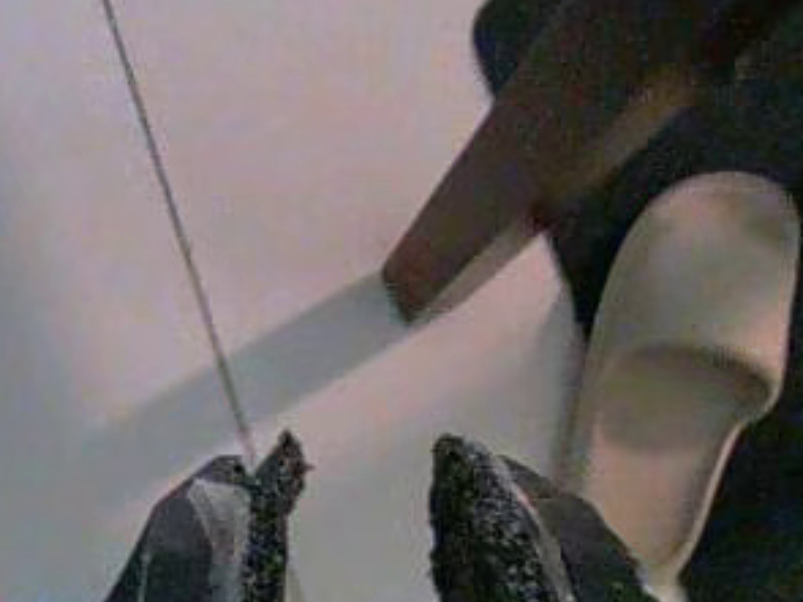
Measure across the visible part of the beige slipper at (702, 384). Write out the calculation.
Physical span ~ 10.6 cm
Endpoints: (589, 351), (771, 405)
Span in the image = sqrt((771 - 589)**2 + (405 - 351)**2) = 190 px
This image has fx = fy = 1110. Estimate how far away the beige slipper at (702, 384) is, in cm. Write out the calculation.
Depth = focal length * physical span / span in the image = 1110 * 10.6 / 190 = 61.9 cm
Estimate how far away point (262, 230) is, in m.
0.681
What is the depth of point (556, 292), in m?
0.693
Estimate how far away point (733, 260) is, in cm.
64.2
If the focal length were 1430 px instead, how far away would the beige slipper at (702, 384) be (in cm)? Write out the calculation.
Depth = focal length * physical span / span in the image = 1430 * 10.6 / 190 = 79.8 cm
